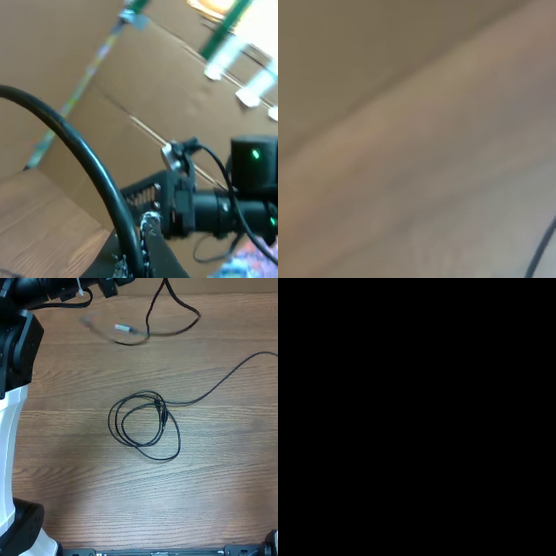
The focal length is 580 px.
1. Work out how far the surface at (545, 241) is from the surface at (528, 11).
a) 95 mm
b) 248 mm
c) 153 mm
b)
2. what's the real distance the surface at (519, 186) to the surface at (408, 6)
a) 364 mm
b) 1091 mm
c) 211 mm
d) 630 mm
c)
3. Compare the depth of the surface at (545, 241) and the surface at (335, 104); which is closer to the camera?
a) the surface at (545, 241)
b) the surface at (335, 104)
a)
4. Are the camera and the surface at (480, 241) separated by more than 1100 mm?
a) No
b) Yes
a)
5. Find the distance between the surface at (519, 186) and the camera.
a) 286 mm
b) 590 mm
b)
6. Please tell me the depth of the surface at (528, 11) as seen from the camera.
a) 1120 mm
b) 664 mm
b)
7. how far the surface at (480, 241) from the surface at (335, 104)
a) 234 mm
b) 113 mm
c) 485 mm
a)
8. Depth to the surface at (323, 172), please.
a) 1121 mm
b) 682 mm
b)
